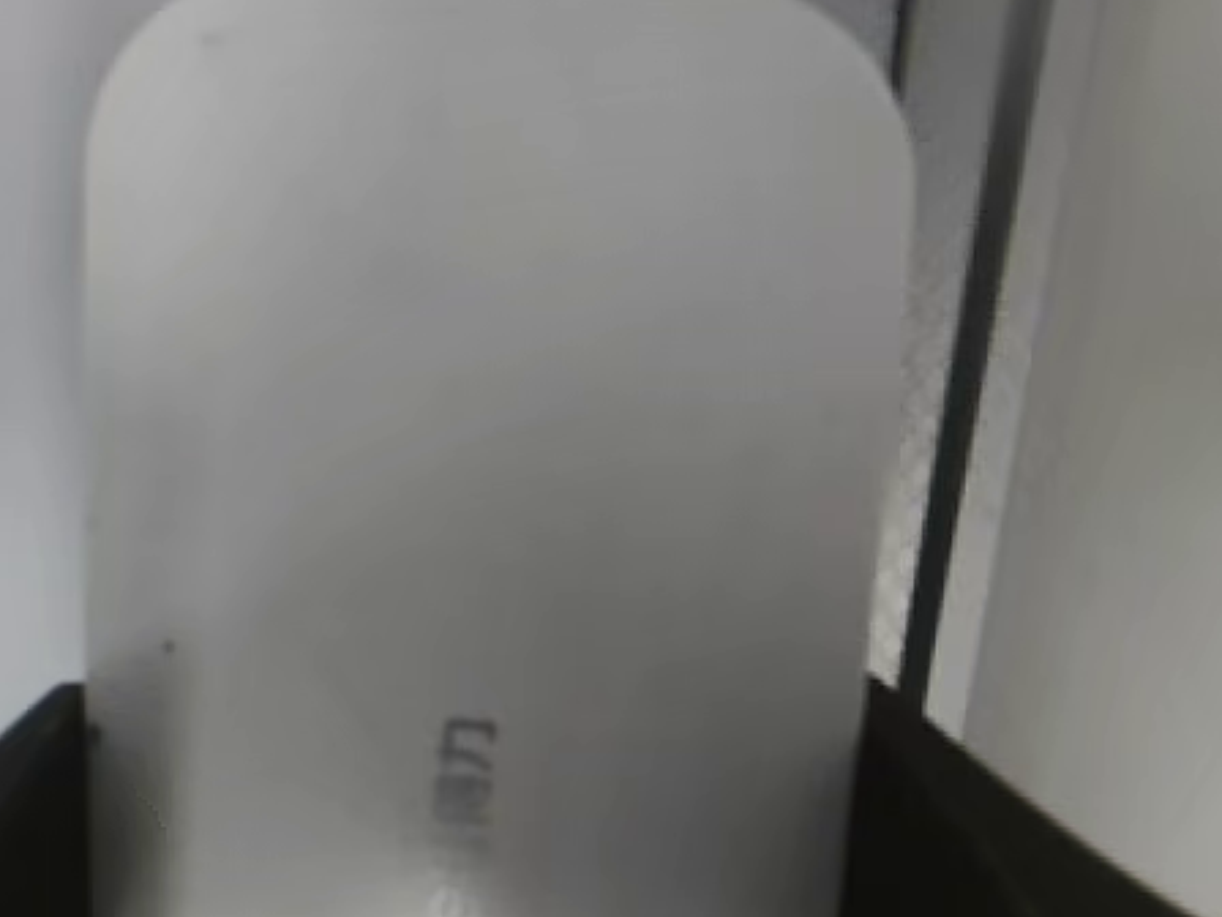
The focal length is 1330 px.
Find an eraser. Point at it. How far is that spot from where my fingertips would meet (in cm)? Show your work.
Where the fingertips would meet: at (456, 765), depth ≈ 12.1 cm
Eraser: at (478, 484), depth ≈ 9.8 cm
Ahead = object depth - fingertip depth = 9.8 - 12.1 = -2.3 cm
Right of the fingertips ≈ 0.2 cm
Down from the fingertips ≈ -2.5 cm
Distance = √(ahead² + right² + down²) = √((-2.3)² + 0.2² + (-2.5)²) = 3.4 cm
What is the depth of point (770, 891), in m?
0.103
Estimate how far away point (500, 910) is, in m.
0.103
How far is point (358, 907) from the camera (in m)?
0.103
